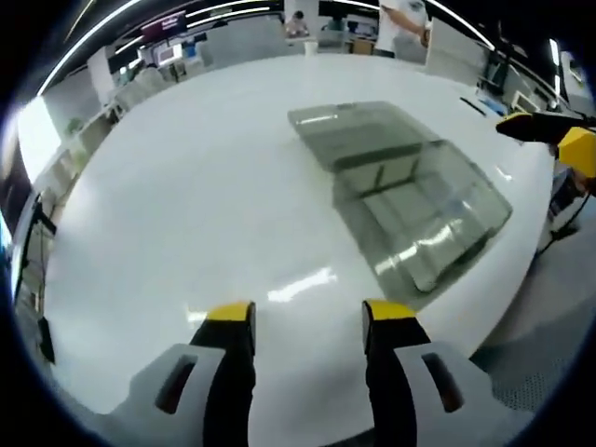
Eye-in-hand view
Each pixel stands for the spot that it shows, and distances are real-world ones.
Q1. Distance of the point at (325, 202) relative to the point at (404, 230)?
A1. Around 8.0 centimetres.

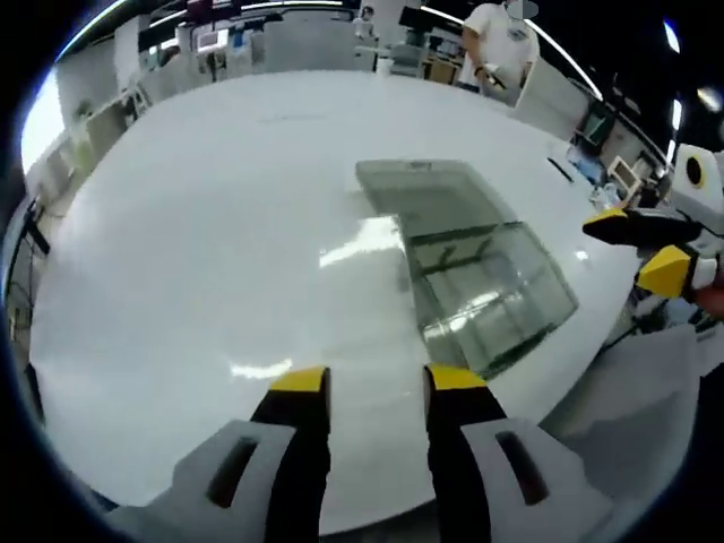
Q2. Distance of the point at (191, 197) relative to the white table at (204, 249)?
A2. Around 10.2 centimetres.

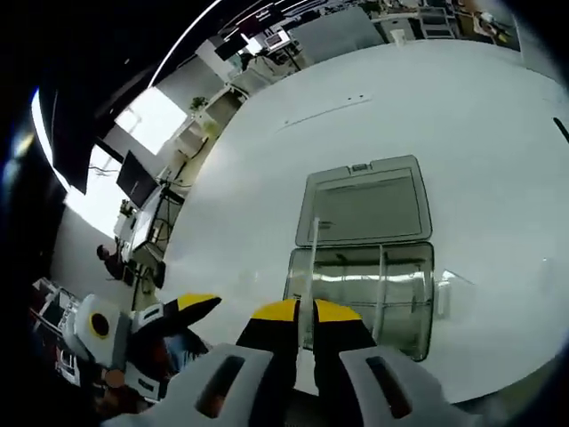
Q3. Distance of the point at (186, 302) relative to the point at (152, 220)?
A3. Around 62.1 centimetres.

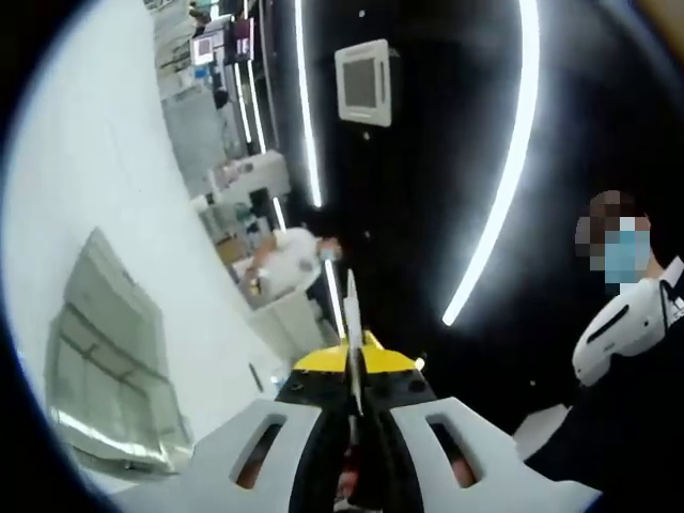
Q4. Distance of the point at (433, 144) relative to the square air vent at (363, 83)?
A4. Around 109.4 centimetres.

